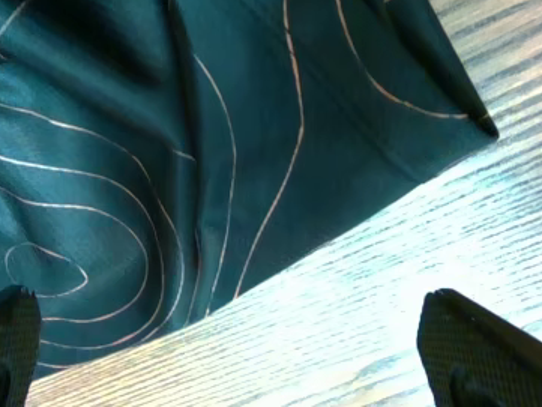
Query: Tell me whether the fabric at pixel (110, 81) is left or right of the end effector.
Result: left
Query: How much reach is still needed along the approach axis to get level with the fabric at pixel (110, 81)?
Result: roughly 3.9 centimetres
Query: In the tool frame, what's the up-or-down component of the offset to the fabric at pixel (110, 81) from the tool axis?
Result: 3.4 centimetres up
